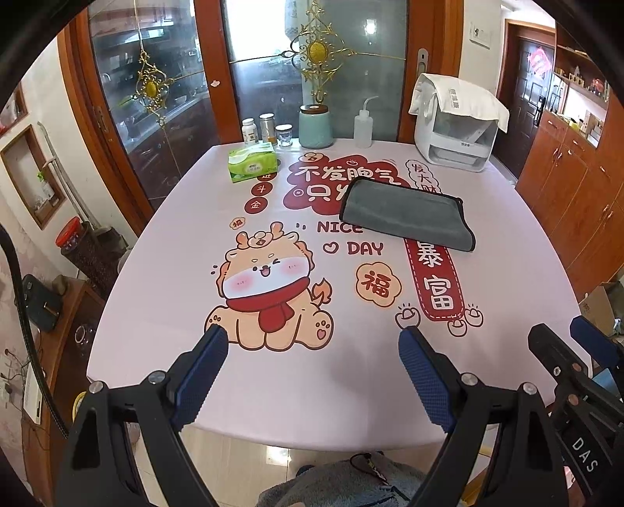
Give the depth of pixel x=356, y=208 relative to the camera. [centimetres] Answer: 49 cm
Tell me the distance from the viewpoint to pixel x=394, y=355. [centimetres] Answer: 33 cm
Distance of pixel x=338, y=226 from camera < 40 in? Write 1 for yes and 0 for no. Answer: 1
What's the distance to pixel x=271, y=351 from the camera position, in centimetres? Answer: 34 cm
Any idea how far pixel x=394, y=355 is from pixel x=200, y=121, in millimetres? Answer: 1063 mm
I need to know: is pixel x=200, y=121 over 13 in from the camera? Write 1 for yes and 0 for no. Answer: 1
